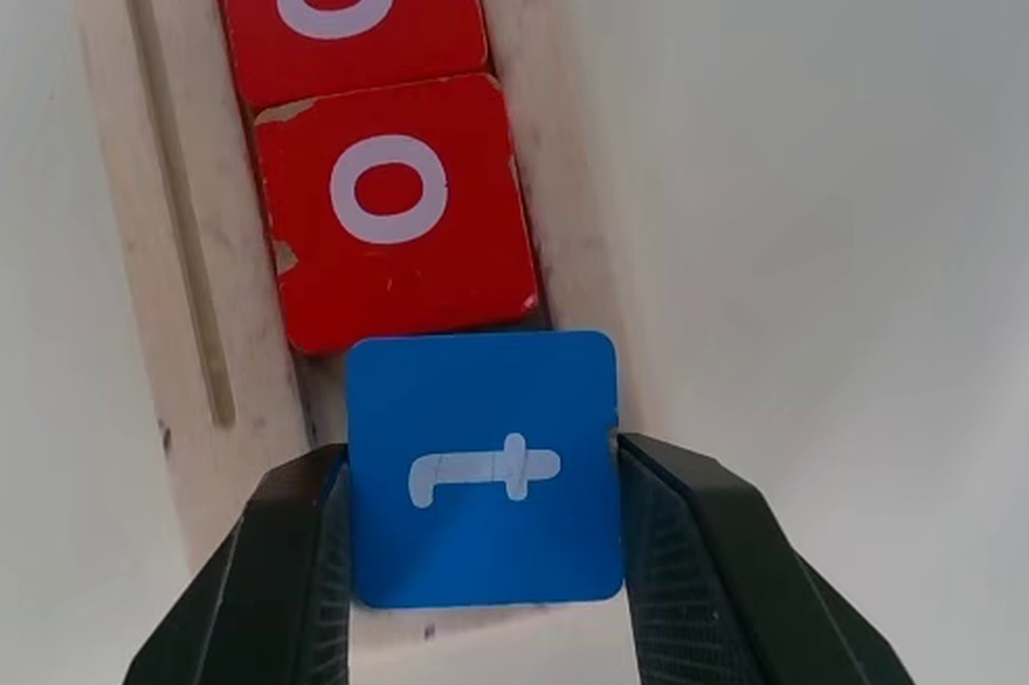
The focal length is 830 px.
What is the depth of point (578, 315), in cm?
11.9
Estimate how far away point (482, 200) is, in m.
0.111
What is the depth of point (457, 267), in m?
0.111
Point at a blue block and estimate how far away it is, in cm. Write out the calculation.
Position in the image: (480, 432)
Edge pixels: (479, 336), (490, 602)
Size in the image = √((490 − 479)² + (602 − 336)²) = 266 px
Actual size ≈ 3.0 cm
Distance = focal length × actual size / size in the image = 830 × 3.0 / 266 = 9.4 cm
